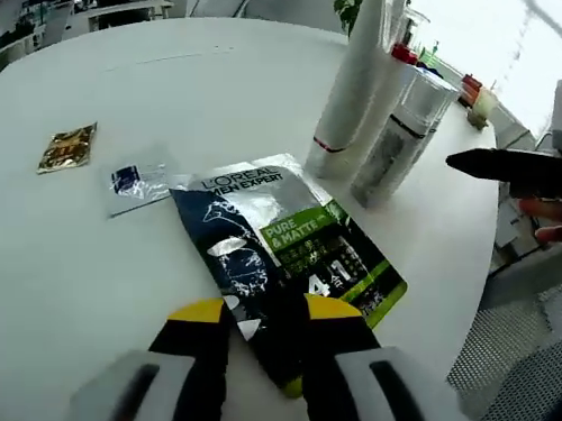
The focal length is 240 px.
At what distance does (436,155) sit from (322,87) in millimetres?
231

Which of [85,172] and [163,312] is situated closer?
[163,312]

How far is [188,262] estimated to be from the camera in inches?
5.39

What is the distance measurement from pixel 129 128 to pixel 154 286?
16.9 cm

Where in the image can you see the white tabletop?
(34, 257)

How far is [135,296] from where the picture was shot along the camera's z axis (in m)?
0.113

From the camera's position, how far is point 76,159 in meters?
0.154

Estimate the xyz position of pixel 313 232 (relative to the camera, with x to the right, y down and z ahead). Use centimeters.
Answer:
(2.3, 1.6, 16.6)

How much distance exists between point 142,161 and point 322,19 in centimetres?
293.5

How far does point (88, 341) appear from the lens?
85mm

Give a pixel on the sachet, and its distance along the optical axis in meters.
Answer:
(281,240), 0.157 meters

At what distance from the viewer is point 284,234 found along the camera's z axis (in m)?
0.161

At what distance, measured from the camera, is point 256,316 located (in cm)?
12.5

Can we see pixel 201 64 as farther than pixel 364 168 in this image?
Yes

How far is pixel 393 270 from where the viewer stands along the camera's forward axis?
16.3 centimetres

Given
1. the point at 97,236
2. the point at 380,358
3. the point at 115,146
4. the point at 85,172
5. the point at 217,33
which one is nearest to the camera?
the point at 380,358

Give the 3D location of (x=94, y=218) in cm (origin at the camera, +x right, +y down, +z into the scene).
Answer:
(-13.2, 0.9, 13.2)

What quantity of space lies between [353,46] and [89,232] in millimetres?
220

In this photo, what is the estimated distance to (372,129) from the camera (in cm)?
20.0
